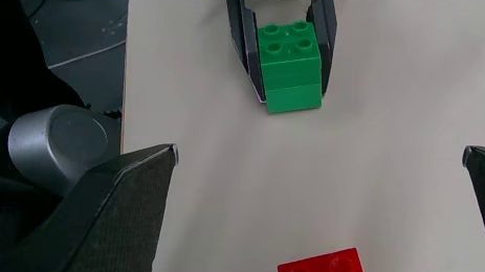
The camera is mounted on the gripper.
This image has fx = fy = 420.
What's the grasp width for the green cube?
A) 30 mm
B) 14 mm
C) 3 mm
D) 6 mm
=> A
How much does the green cube measure along its longest side?
A) 46 mm
B) 23 mm
C) 33 mm
=> A
